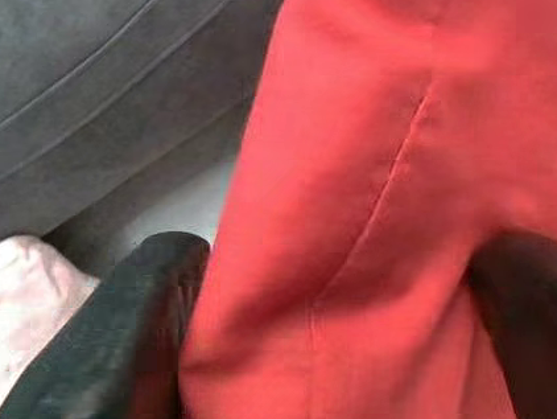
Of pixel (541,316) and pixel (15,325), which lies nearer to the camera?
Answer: Pixel (541,316).
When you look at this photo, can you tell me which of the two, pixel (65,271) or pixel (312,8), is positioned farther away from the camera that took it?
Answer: Pixel (65,271).
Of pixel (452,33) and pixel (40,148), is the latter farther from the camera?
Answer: Yes.
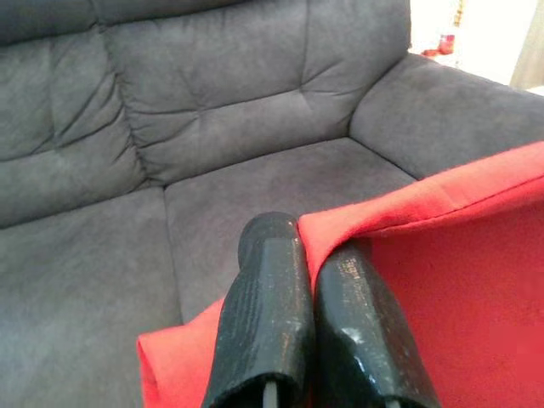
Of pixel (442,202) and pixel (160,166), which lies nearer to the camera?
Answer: Pixel (442,202).
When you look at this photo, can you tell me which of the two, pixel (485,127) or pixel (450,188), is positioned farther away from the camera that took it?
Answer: Pixel (485,127).
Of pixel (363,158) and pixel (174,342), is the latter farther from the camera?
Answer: No.
